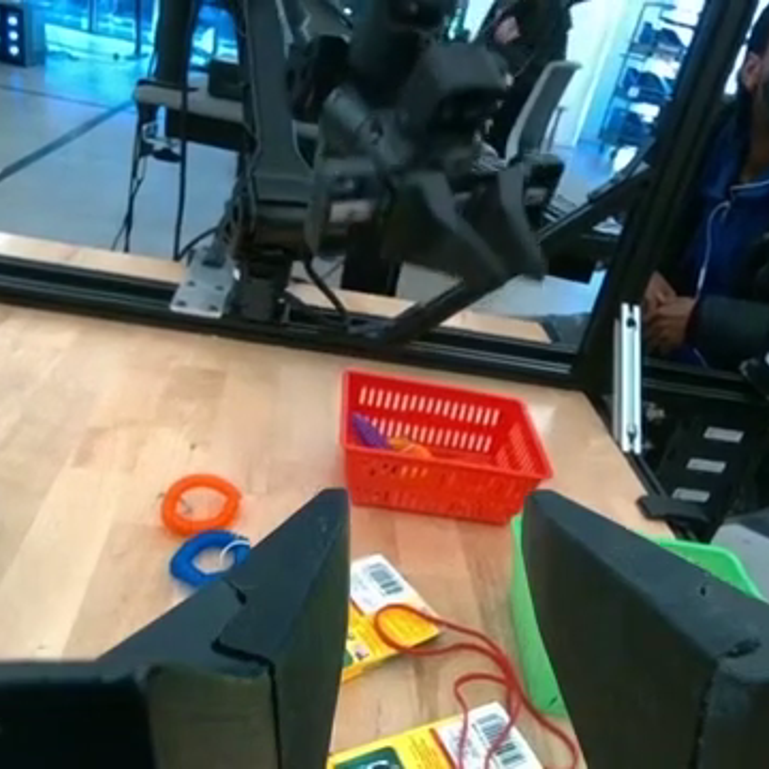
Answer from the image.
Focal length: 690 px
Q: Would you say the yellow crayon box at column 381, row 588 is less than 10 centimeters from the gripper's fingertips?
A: no
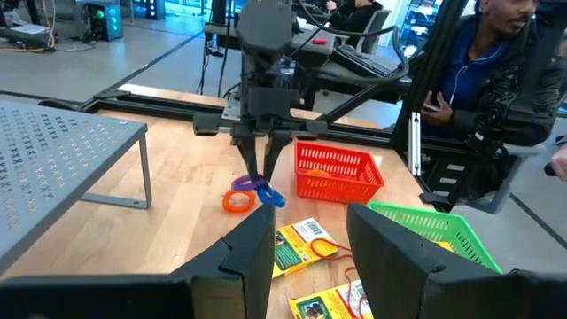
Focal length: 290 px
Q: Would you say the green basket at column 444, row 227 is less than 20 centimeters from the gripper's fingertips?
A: no
